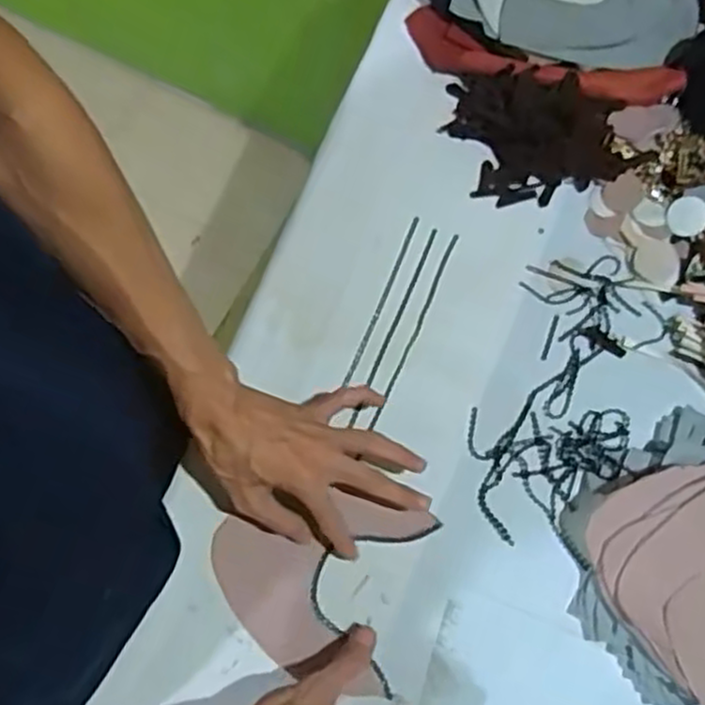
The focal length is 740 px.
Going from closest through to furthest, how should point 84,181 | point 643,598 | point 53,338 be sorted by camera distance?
point 53,338 < point 84,181 < point 643,598

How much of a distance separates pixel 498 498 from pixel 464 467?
40mm

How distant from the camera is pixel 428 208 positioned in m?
0.703

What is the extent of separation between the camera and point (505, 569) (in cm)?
59.7

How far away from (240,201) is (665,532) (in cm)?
124.0

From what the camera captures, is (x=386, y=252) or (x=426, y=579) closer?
(x=426, y=579)

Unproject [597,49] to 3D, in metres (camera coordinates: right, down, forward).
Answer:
(0.238, -0.289, 0.726)

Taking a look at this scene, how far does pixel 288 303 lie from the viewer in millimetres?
671

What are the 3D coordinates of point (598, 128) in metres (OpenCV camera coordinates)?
(0.230, -0.206, 0.695)

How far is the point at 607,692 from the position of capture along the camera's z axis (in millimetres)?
564

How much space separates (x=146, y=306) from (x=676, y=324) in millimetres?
455

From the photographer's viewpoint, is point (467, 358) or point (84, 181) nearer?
point (84, 181)

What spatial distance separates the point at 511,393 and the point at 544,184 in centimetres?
20.3

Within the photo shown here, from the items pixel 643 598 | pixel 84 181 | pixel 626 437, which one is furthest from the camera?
pixel 626 437

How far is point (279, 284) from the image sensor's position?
0.678 m

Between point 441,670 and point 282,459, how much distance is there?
21.8cm

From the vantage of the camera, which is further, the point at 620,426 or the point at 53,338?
the point at 620,426

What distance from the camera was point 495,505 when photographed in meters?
0.611

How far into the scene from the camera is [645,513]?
56.4 centimetres

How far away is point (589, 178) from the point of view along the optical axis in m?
0.692

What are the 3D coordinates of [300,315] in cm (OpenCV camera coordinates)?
(-4.4, -3.0, 66.9)

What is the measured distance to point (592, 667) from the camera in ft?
1.872

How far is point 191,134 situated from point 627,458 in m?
1.271
